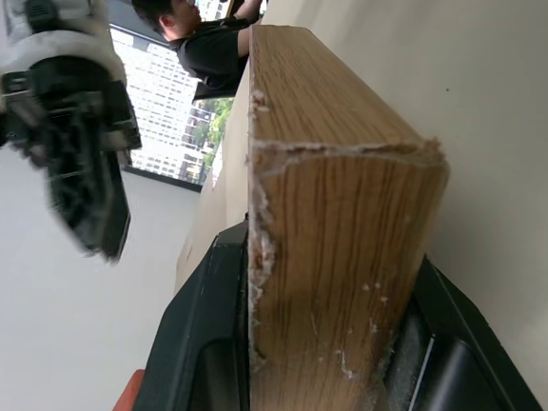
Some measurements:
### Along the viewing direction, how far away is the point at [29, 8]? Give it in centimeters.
20.5

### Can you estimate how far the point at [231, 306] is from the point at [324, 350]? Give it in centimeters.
1.9

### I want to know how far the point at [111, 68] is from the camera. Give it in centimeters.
22.3

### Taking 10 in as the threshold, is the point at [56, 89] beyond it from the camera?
No.

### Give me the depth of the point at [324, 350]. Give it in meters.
0.067

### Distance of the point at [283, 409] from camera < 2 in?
No.

